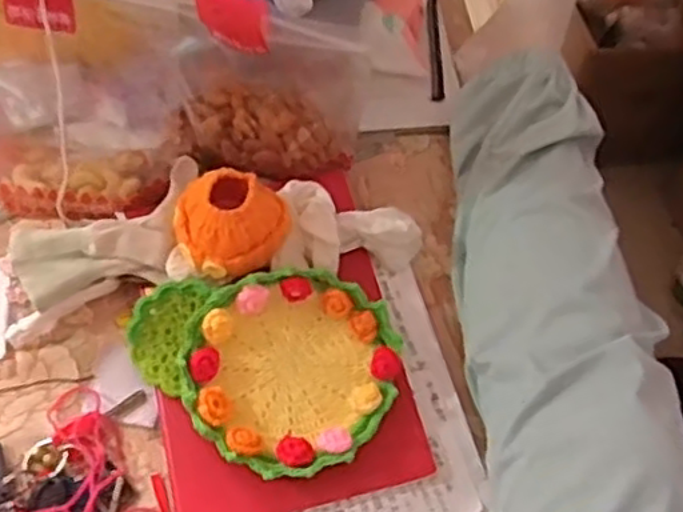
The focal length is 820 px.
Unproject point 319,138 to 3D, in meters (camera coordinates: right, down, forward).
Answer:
(-0.017, -0.093, 0.646)

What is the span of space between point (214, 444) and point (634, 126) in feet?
3.064

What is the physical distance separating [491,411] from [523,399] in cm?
4.4

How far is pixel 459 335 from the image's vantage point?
2.057ft

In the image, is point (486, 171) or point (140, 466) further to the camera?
point (486, 171)

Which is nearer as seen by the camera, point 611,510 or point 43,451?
point 611,510

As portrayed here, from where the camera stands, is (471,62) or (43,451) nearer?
(43,451)

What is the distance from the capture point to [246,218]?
0.564 metres

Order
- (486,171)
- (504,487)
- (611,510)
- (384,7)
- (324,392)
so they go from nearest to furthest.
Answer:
1. (611,510)
2. (504,487)
3. (324,392)
4. (486,171)
5. (384,7)

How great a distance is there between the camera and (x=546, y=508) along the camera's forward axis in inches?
19.33

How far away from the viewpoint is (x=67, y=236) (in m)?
0.592

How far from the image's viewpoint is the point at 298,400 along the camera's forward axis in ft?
1.881

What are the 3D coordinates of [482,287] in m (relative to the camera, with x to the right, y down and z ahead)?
(0.105, 0.023, 0.613)

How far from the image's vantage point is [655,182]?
50.60 inches

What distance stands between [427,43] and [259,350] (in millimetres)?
334

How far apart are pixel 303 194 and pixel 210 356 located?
0.147m

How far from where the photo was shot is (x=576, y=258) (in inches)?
23.07

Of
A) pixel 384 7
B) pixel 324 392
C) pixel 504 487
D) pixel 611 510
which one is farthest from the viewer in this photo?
pixel 384 7

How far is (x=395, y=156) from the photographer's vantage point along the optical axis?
705 mm

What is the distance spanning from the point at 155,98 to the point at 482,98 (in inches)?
10.96

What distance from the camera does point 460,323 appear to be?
2.078 feet

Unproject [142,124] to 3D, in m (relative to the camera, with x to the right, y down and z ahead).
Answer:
(-0.170, -0.112, 0.698)

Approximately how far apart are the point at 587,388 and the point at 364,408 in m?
0.149
